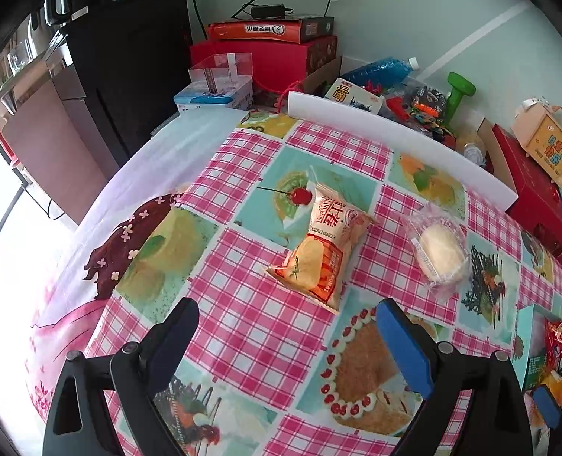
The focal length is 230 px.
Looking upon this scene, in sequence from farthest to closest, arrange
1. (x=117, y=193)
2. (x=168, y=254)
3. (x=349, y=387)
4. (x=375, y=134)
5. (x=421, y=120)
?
(x=421, y=120), (x=375, y=134), (x=117, y=193), (x=168, y=254), (x=349, y=387)

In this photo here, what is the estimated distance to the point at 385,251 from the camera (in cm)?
20.4

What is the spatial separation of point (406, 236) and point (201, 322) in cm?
21.2

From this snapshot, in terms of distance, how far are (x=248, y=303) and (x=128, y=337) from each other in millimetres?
124

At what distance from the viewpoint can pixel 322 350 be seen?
6.28 inches

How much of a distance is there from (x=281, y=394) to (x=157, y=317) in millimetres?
127

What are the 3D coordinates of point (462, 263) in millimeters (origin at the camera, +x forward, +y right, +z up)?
(148, 155, -29)

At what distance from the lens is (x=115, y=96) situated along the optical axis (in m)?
0.33

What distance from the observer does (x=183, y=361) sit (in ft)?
0.51

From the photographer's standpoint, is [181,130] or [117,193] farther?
[181,130]

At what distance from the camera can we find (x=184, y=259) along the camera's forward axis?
0.20 m

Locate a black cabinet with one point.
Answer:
[119,75]

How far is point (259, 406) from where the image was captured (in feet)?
0.45

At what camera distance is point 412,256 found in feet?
0.66

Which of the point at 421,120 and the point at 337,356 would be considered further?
the point at 421,120

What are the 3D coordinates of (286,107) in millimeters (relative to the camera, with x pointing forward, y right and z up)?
(354, 8, 207)

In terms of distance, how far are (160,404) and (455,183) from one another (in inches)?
16.48

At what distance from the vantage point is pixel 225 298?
18.4 centimetres

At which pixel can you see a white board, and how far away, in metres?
[398,145], 0.276 metres

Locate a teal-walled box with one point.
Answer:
(525, 327)

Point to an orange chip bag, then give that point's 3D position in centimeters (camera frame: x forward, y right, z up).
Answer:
[320, 248], at (16.5, 2.9, -1.5)
